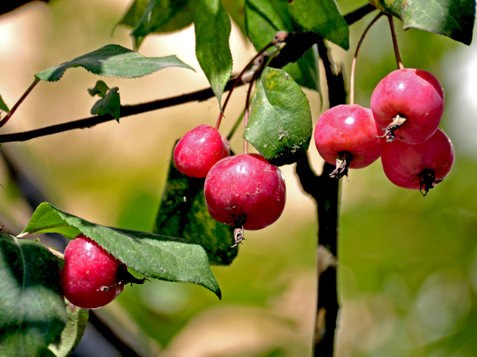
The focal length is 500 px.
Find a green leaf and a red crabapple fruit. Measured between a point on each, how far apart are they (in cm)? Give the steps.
Green leaf: pixel (133, 247), depth ≈ 14.5 cm
Red crabapple fruit: pixel (245, 192), depth ≈ 15.4 cm
Gap in the image plane ≈ 3.6 cm
Depth gap = 15.4 - 14.5 = 0.9 cm
Total distance = sqrt(gap in the image plane^2 + depth gap^2) = sqrt(3.6^2 + 0.9^2) = 3.7 cm
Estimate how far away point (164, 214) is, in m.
0.228
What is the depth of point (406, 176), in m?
0.167
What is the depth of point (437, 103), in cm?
14.7
